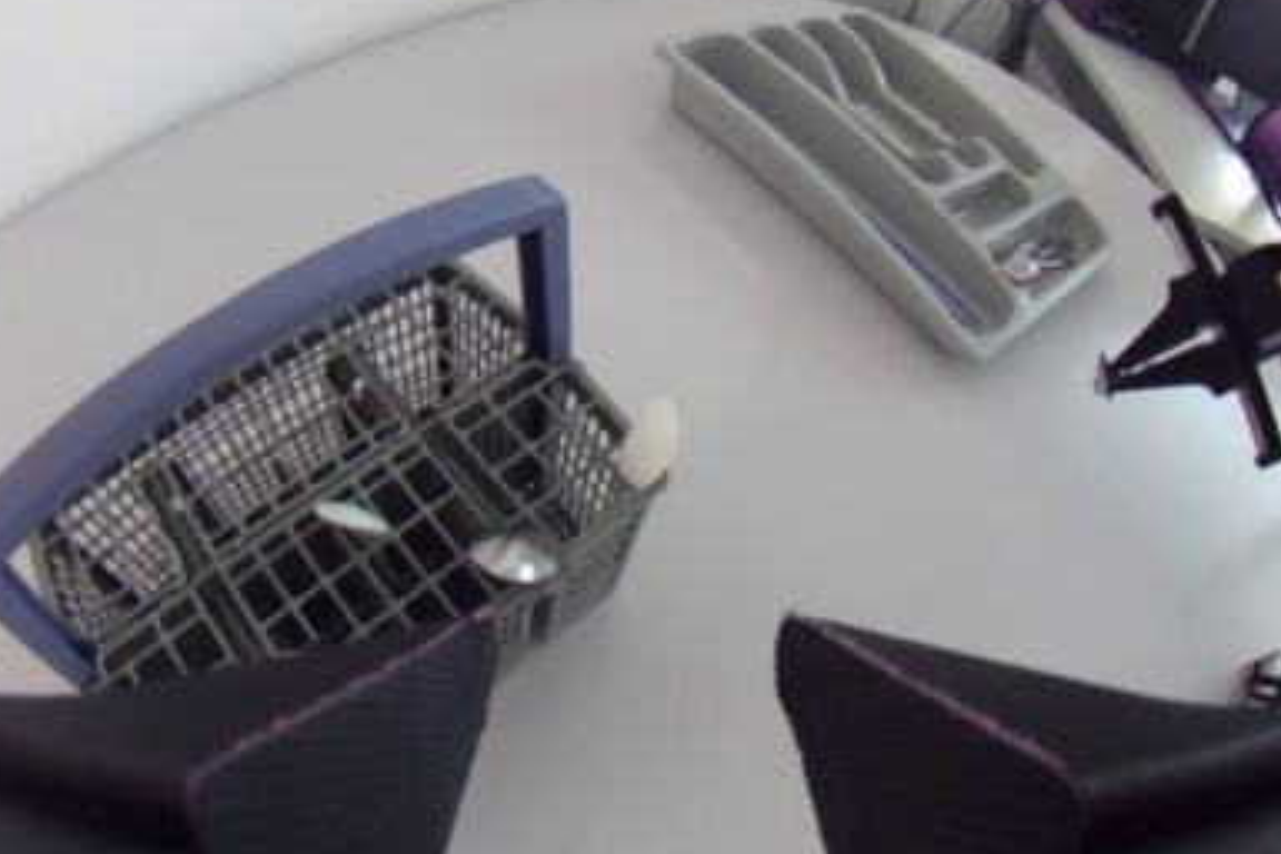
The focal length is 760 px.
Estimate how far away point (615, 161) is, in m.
0.550
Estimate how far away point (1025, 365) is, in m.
0.510
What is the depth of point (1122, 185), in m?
0.704
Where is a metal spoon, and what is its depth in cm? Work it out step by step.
Location: (508, 552)
Endpoints: (472, 558), (558, 558)
Size in the image = 558 - 472 = 86 px
Real size ≈ 2.9 cm
Distance = focal length · real size / size in the image = 760 · 2.9 / 86 = 25.6 cm
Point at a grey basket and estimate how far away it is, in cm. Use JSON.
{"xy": [411, 411], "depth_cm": 27.8}
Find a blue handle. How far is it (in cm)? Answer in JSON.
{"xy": [388, 251], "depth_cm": 18.9}
